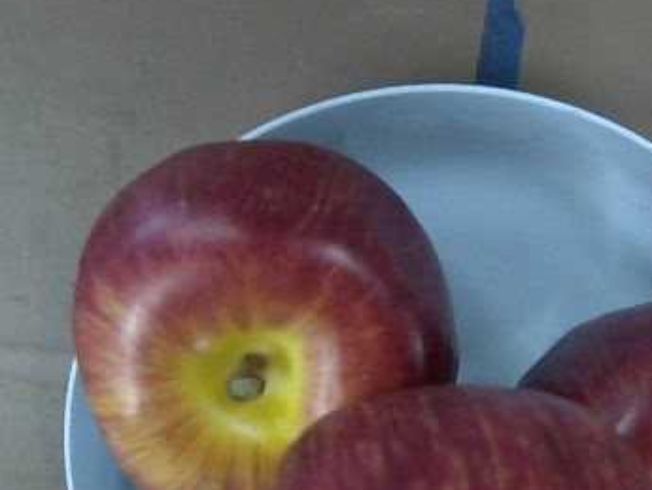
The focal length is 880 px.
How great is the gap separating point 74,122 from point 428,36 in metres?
0.09

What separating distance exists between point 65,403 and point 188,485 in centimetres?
6.8

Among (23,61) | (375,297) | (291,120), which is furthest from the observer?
(23,61)

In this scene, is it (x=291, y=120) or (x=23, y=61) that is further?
(x=23, y=61)

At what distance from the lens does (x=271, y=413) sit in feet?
0.51

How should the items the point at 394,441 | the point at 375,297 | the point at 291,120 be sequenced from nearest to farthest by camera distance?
the point at 394,441 → the point at 375,297 → the point at 291,120

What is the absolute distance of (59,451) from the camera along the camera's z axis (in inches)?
9.50

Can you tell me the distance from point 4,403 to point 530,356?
0.14 metres

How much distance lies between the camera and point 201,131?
0.722ft

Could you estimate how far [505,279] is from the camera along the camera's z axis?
21.4 cm

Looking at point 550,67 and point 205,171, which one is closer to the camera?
point 205,171

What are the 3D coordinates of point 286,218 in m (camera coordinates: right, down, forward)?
(-0.007, -0.005, 0.155)

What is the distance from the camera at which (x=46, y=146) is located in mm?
226

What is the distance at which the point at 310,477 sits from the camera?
0.399ft

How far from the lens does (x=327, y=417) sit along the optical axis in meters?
0.13

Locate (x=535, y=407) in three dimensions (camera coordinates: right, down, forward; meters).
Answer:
(0.030, 0.024, 0.125)

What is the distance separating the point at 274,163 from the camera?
6.51 inches

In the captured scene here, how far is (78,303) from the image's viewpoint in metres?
0.16

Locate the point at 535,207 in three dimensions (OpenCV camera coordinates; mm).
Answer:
(50, -9, 208)

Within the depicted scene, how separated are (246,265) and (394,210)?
0.103 ft

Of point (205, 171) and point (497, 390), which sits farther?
point (205, 171)

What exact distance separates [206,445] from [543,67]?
0.12m
